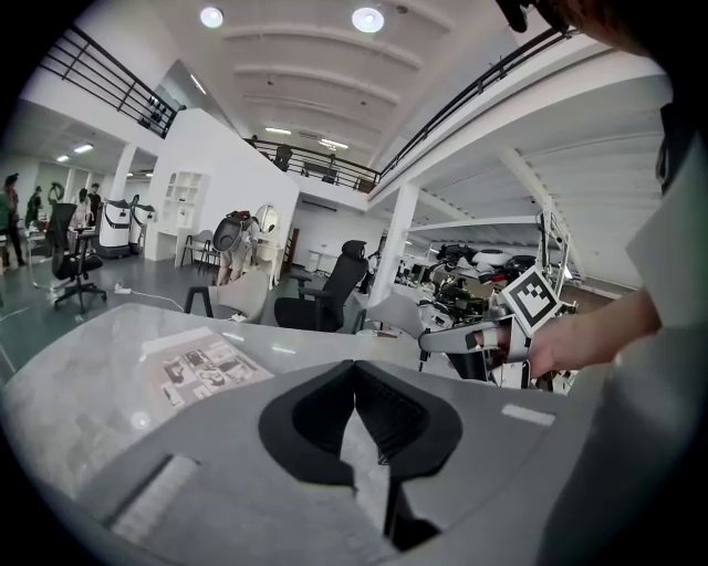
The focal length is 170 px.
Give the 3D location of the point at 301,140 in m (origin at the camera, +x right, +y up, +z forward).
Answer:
(-2.381, 6.492, 6.230)

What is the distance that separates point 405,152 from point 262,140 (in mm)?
4319

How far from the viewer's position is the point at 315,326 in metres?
1.208

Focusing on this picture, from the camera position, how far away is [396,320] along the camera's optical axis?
1.328 metres

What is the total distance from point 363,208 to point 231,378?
200.89 inches

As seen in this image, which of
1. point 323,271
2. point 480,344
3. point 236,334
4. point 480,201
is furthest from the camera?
point 323,271

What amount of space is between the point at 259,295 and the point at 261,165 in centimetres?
340.9

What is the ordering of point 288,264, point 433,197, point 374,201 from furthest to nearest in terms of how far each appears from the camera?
point 288,264
point 374,201
point 433,197

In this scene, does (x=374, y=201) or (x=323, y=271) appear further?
(x=323, y=271)

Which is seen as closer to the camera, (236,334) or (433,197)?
(236,334)

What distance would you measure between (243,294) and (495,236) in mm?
2120

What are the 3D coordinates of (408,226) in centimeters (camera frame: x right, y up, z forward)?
(91.0, 89.1, 257.5)

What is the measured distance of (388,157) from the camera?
5.621 meters

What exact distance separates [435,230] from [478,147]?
3.413 ft

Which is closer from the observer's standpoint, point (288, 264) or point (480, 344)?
point (480, 344)

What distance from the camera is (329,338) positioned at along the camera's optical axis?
0.560m

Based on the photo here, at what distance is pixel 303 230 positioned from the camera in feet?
16.902

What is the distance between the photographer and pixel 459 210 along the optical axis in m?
3.254

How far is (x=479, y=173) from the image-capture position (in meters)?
1.815

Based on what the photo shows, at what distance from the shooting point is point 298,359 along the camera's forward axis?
40.4 cm

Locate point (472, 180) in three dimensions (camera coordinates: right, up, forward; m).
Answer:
(1.888, 1.575, 2.061)

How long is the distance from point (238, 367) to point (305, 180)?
16.785 feet

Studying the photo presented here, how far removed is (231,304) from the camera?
901 millimetres
